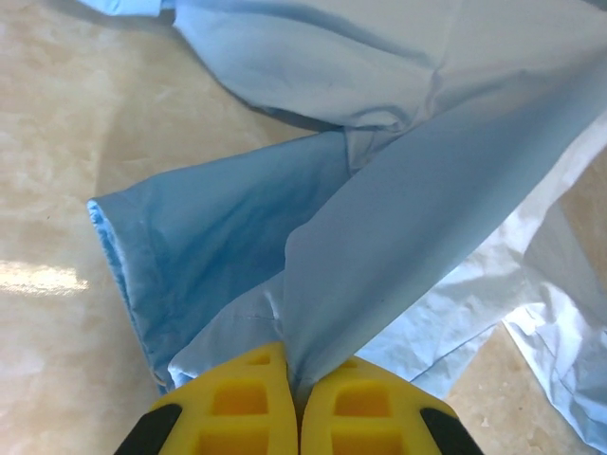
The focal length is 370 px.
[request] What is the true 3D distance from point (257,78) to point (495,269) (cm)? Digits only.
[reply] 34.1
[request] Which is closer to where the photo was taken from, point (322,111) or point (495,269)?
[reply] point (322,111)
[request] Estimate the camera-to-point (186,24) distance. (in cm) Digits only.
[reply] 30.7
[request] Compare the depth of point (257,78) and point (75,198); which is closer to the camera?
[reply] point (75,198)
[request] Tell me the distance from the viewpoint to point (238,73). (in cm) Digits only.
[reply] 33.0
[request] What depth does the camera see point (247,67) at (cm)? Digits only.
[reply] 32.7
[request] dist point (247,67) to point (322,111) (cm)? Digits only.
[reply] 7.8
